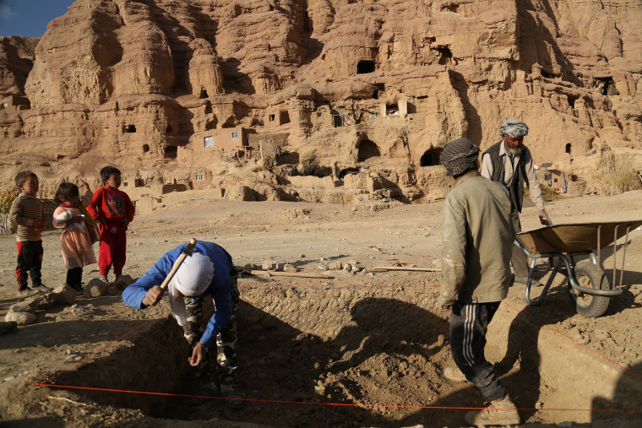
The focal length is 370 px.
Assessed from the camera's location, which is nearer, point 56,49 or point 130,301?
point 130,301

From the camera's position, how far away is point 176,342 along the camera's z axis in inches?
147

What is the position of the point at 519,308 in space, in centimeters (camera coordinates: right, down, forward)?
(206, 98, 390)

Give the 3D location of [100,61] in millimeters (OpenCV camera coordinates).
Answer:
(-20801, -14397, 35281)

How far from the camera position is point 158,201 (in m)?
21.7

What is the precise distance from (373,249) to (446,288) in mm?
5029

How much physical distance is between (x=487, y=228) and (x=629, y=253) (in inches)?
188

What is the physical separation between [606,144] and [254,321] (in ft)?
106

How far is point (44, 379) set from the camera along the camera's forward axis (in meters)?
2.36

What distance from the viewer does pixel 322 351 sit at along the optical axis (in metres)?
4.20

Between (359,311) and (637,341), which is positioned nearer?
(637,341)

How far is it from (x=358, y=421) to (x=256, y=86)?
3723 cm

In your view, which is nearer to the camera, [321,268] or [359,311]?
[359,311]

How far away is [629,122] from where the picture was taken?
109 feet

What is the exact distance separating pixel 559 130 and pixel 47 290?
3280 cm

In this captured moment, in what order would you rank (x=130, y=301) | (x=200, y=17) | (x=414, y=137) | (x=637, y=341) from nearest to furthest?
(x=130, y=301)
(x=637, y=341)
(x=414, y=137)
(x=200, y=17)

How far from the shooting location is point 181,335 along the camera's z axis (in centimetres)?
382

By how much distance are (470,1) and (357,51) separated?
10.2 m

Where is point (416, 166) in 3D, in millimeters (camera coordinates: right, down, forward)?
(6563, -3267, 25875)

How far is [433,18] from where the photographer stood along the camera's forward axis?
103 ft

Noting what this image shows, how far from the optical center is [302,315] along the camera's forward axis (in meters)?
4.46

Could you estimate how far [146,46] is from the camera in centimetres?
3534

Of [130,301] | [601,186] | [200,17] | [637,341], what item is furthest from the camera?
[200,17]
